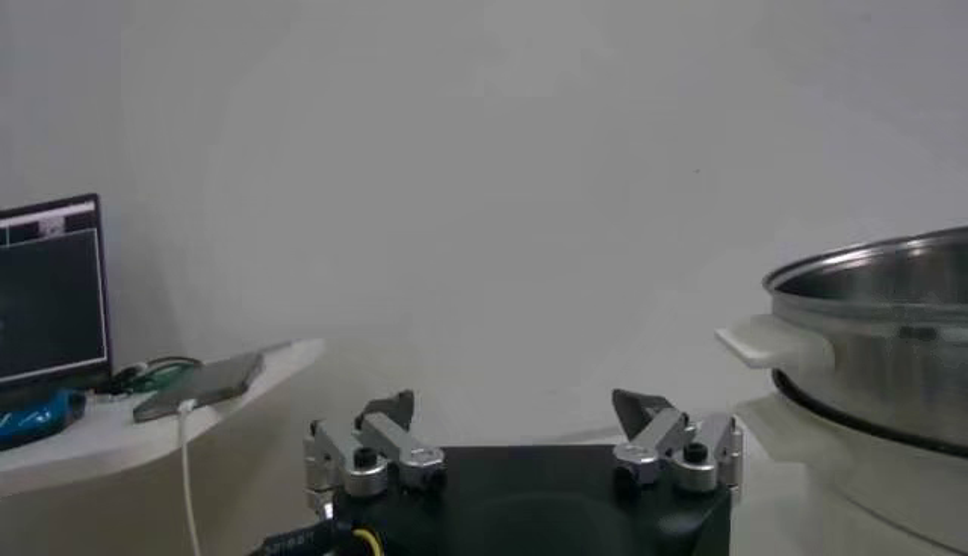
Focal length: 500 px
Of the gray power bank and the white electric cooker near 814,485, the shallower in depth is the white electric cooker.
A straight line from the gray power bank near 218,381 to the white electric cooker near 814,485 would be 47cm long.
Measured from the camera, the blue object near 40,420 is 39cm away.
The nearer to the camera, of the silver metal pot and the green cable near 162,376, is the silver metal pot.
